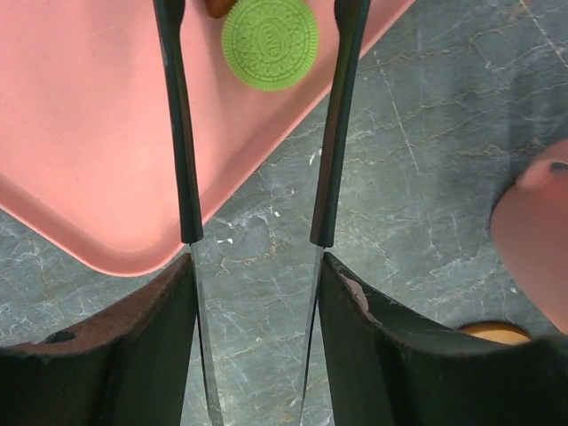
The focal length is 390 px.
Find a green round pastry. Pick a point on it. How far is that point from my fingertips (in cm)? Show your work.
Where the fingertips would meet: pixel (256, 262), depth ~ 14.9 cm
Green round pastry: pixel (270, 33), depth ~ 17.1 cm
Ahead = object depth - fingertip depth = 17.1 - 14.9 = 2.2 cm
Right of the fingertips ~ 0.6 cm
Down from the fingertips ~ -9.9 cm
Total distance = sqrt(ahead**2 + right**2 + down**2) = sqrt(2.2**2 + 0.6**2 + (-9.9)**2) = 10.2 cm
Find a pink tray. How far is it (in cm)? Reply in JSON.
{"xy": [24, 93], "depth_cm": 18.5}
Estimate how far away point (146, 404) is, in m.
0.083
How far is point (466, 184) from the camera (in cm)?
21.7
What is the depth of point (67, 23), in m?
0.174
